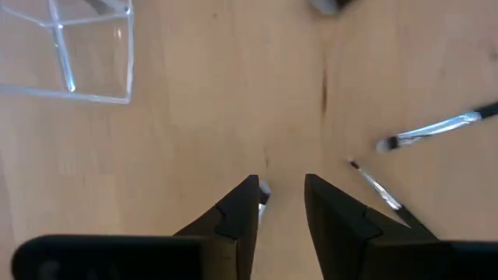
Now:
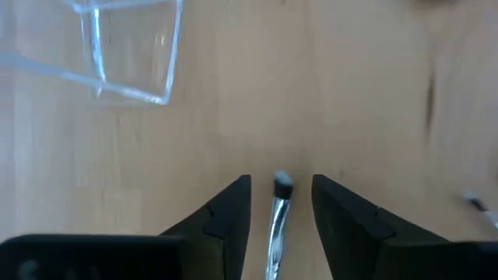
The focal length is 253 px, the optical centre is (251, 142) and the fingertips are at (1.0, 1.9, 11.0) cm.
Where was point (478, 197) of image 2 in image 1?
[355, 159]
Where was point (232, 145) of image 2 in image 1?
[183, 133]
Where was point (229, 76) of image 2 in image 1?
[178, 78]
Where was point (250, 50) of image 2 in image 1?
[193, 56]
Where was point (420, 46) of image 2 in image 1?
[316, 51]
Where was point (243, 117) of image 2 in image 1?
[190, 110]
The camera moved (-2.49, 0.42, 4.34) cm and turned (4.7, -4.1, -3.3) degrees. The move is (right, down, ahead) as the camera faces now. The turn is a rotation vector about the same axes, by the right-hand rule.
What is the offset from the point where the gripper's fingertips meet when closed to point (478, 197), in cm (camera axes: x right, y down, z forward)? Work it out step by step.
In image 1: (355, 159)
Lens distortion: small
With the camera's turn undone = (355, 159) rotated by (-4.7, 4.1, 3.3) degrees = (376, 188)
Shift in x = 376 - 478 = -102 px
Pixels from centre = 376 - 251 = 125 px
Depth = (focal length * move right - pixels from centre * move ahead) / shift = (253 * (-2.49) - 125 * 4.34) / (-102) = (-629.97 - 542.5) / (-102) = -1172.47 / (-102) = 11.5 cm
Right of the camera ~ 10.5 cm
Down from the camera ~ 2.5 cm
From the fingertips = (right, down, depth) - fingertips = (10.5, 2.5, 11.5) - (1.0, 1.9, 11.0) = (9.5, 0.6, 0.5) cm
Would the fingertips close on that exact spot? no
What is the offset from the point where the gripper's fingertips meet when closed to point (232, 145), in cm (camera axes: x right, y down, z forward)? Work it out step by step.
In image 1: (183, 133)
Lens distortion: small
With the camera's turn undone = (183, 133) rotated by (-4.7, 4.1, 3.3) degrees = (202, 150)
Shift in x = 202 - 232 = -30 px
Pixels from centre = 202 - 251 = -49 px
Depth = (focal length * move right - pixels from centre * move ahead) / shift = (253 * (-2.49) - (-49) * 4.34) / (-30) = (-629.97 - (-212.66)) / (-30) = -417.31 / (-30) = 13.9 cm
Right of the camera = (x - centre x) * depth / focal length = (232 - 251) * 13.9 / 253 = -1.0 cm
Down from the camera = (y - centre y) * depth / focal length = (145 - 142) * 13.9 / 253 = 0.2 cm
From the fingertips = (right, down, depth) - fingertips = (-1.0, 0.2, 13.9) - (1.0, 1.9, 11.0) = (-2.0, -1.7, 2.9) cm
Would the fingertips close on that exact spot? no
